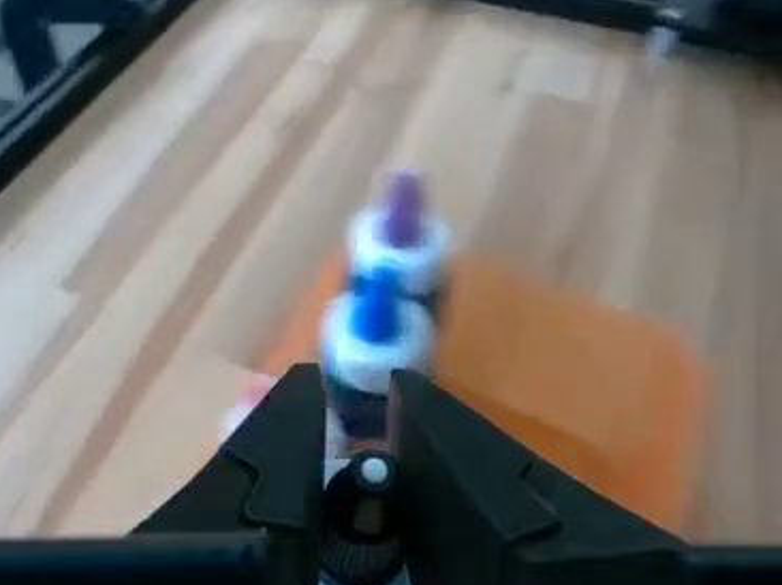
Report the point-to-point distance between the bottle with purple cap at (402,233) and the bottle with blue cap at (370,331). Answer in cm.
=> Approximately 3.8 centimetres.
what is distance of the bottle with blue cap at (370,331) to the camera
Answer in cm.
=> Approximately 18.3 centimetres.
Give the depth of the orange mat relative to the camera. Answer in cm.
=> Approximately 28.8 centimetres.
